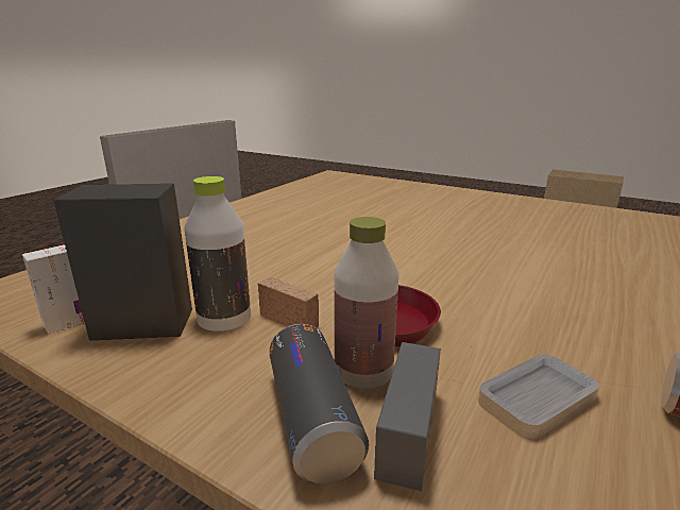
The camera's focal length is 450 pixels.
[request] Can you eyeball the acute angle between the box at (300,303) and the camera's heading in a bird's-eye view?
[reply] 53°
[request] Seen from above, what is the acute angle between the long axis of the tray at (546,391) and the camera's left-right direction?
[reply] 32°
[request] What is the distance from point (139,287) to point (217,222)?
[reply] 4.1 inches
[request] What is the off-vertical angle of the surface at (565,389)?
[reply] 90°
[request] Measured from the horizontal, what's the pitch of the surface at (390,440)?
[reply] 90°
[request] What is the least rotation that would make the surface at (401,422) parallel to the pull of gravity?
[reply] 90°
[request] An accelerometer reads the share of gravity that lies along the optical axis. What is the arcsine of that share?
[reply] 23°
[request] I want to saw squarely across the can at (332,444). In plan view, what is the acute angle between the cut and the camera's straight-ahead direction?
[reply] 75°
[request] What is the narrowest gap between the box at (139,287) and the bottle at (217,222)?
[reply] 0.4 inches
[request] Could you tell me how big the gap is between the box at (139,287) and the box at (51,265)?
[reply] 0.7 inches
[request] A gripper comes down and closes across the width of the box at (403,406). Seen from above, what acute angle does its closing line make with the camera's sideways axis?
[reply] 17°
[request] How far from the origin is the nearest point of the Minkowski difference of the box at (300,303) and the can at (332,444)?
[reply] 2.2 inches
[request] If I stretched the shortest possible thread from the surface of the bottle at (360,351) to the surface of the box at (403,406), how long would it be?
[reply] 0.5 inches
